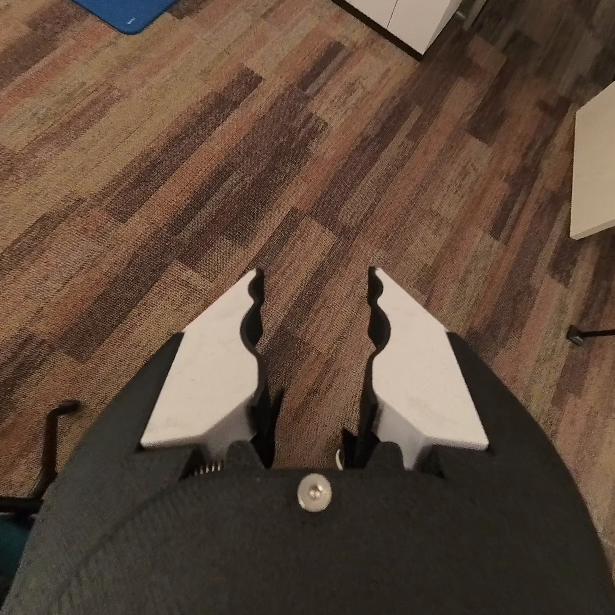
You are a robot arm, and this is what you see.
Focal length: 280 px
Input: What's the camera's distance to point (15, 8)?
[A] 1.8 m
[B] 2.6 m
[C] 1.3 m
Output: C
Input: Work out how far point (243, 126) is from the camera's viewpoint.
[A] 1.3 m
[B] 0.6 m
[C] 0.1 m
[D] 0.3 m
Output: A
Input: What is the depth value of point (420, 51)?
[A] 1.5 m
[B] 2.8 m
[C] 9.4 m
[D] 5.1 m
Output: A
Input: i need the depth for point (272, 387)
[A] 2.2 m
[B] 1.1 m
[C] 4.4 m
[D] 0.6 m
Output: B
